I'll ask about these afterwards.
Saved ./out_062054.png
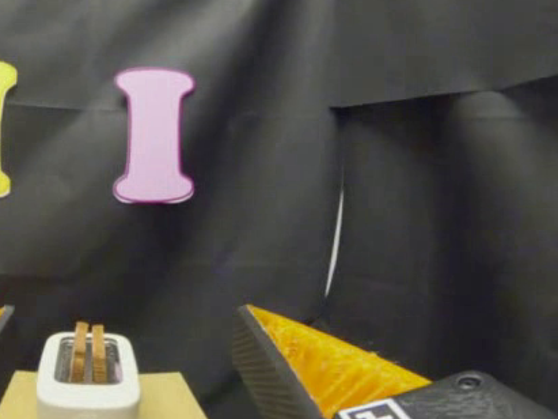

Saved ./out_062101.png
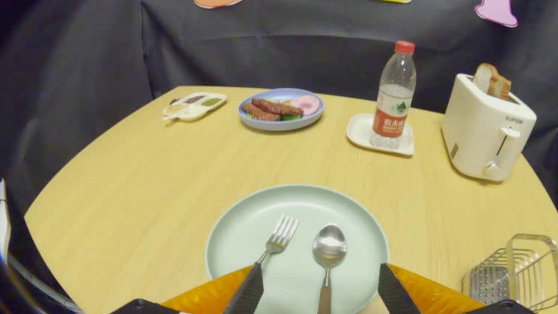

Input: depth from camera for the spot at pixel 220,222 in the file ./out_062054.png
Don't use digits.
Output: nine hundred ten millimetres
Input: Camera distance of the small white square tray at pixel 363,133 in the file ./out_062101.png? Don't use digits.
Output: four hundred seventy millimetres
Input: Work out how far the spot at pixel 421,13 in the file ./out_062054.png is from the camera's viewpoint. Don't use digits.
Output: seven hundred twenty-six millimetres
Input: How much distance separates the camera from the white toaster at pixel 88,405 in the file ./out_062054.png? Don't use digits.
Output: four hundred eight millimetres
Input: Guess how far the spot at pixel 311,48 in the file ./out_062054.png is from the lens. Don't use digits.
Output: nine hundred thirteen millimetres
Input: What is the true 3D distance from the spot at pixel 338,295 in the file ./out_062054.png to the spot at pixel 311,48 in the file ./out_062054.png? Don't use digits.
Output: six hundred twenty-nine millimetres
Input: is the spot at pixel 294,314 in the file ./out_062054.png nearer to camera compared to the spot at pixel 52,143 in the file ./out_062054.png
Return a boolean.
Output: false
